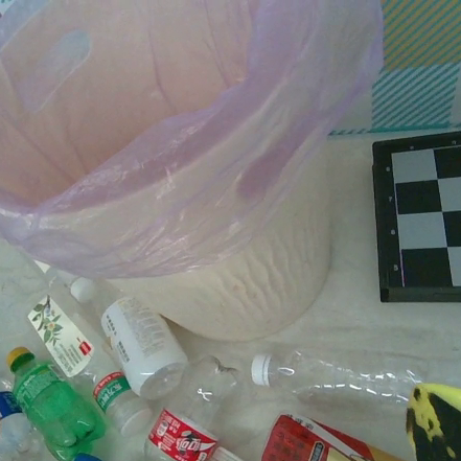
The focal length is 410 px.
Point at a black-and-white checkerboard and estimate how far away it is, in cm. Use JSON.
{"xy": [453, 192], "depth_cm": 40.8}
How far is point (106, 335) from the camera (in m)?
0.46
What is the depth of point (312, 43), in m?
0.19
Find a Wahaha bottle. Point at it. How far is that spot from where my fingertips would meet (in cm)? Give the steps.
Where the fingertips would meet: pixel (200, 407), depth ≈ 9.3 cm
Wahaha bottle: pixel (181, 443), depth ≈ 37.1 cm
Forward = object depth - fingertip depth = 37.1 - 9.3 = 27.8 cm
Right of the fingertips ≈ -1.3 cm
Down from the fingertips ≈ 13.9 cm
Distance = sqrt(forward^2 + right^2 + down^2) = sqrt(27.8^2 + (-1.3)^2 + 13.9^2) = 31.1 cm
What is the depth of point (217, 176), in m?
0.19
